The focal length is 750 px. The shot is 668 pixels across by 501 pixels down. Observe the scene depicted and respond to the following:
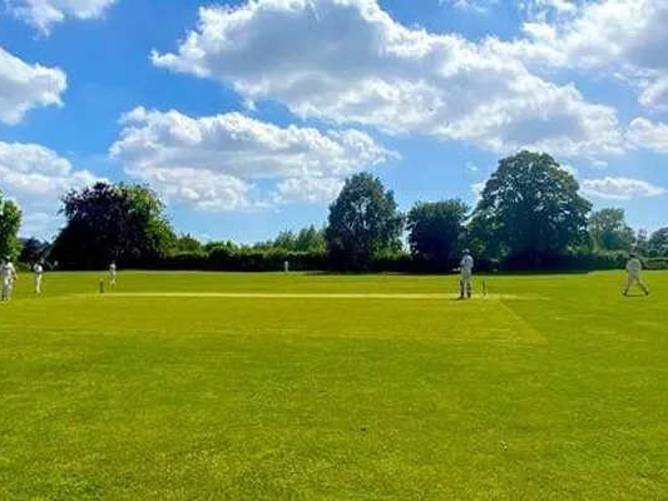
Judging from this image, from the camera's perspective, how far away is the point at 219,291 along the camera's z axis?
46.3 m

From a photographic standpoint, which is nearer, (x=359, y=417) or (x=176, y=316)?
(x=359, y=417)

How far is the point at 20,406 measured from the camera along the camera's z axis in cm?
1105

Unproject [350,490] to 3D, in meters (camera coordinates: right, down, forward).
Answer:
(0.16, 2.39, 7.47)

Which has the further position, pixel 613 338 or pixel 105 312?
pixel 105 312

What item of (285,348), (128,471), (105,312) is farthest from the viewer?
(105,312)

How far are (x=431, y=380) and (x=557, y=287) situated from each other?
128 ft

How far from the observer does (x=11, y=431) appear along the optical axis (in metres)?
9.62

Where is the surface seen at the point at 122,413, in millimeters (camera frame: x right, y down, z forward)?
(-3011, 2325, 10622)

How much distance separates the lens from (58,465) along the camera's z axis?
8215mm

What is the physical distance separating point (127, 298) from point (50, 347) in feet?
69.6

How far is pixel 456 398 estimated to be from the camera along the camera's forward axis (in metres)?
11.6

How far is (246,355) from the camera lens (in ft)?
52.4

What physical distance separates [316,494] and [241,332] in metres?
13.1

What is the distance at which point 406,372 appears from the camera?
45.7 ft

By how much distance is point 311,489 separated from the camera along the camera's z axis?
7486mm

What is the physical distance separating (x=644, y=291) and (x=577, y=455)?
111 ft

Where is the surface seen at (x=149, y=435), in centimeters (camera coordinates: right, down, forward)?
(-235, 235, 952)

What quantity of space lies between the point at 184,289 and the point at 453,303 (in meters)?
21.8

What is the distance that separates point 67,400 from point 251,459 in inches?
172

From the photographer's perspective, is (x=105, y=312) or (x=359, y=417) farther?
(x=105, y=312)

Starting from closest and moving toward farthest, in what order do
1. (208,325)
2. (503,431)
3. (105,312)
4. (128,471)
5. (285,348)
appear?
(128,471)
(503,431)
(285,348)
(208,325)
(105,312)

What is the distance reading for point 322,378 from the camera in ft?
43.5
